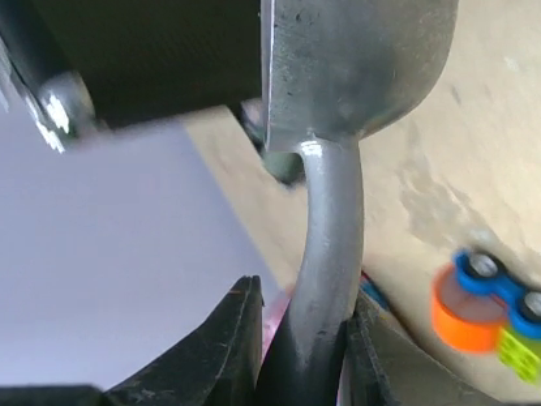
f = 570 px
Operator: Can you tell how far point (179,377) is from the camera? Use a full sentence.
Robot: The distance between the lens and point (179,377) is 8.4 centimetres.
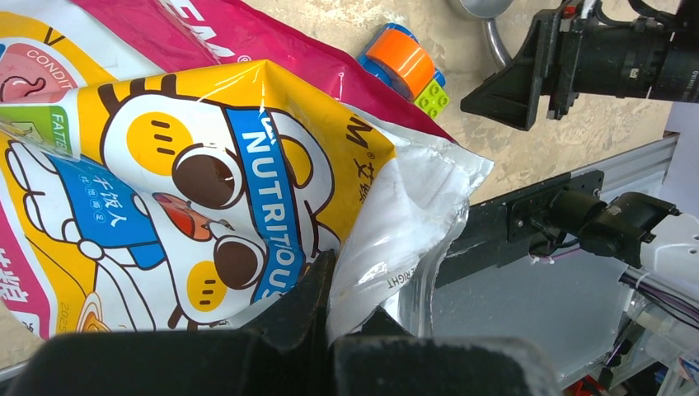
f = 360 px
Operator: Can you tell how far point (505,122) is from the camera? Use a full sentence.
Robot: The distance between the lens and point (505,122) is 34.5 centimetres.
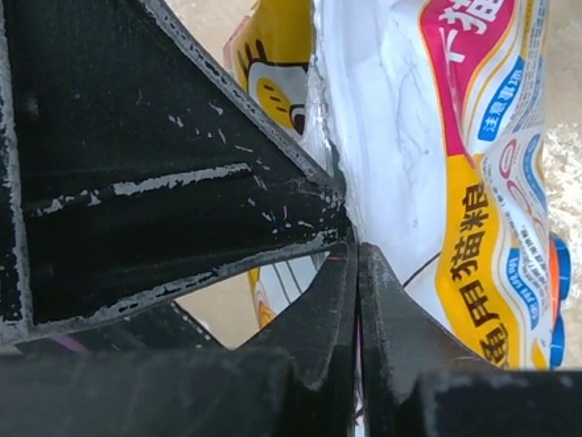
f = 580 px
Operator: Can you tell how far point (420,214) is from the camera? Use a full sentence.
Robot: The distance between the lens and point (420,214) is 16.0 centimetres.
